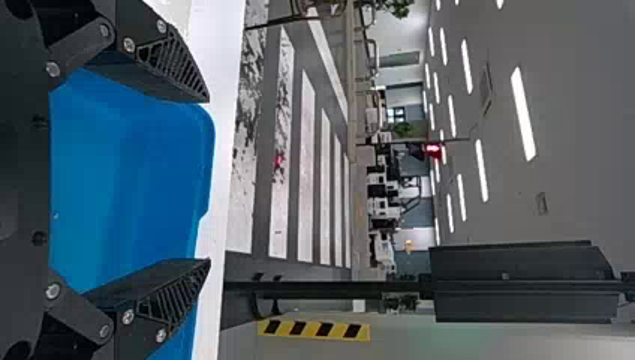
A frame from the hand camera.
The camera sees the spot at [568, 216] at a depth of 10.5 feet.
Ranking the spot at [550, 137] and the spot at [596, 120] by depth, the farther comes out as the spot at [550, 137].
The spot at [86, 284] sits 1.0 feet from the camera.
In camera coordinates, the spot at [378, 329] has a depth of 7.2 feet.
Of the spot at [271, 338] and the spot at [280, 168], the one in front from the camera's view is the spot at [271, 338].
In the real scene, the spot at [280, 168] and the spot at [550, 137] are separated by 9.8 feet, point to point.
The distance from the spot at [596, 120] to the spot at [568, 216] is 3.2 feet.
